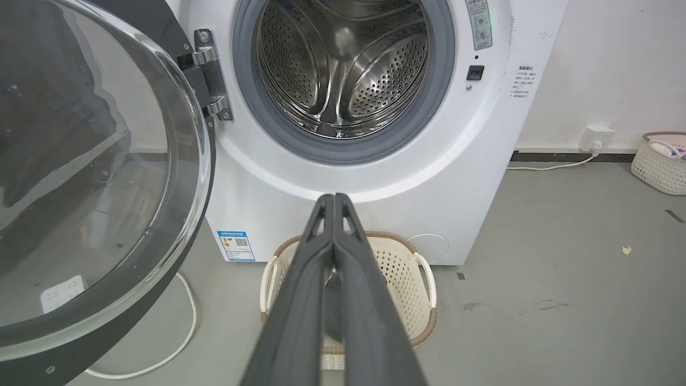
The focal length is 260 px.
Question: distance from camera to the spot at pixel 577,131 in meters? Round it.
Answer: about 0.98 metres

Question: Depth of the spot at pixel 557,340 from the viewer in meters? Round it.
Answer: about 0.53 metres

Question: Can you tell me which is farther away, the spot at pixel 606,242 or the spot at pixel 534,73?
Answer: the spot at pixel 606,242

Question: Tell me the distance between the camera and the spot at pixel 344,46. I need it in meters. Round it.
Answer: about 0.71 metres

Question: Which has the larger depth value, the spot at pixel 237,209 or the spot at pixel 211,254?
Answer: the spot at pixel 211,254

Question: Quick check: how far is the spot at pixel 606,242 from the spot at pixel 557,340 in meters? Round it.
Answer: about 0.41 metres

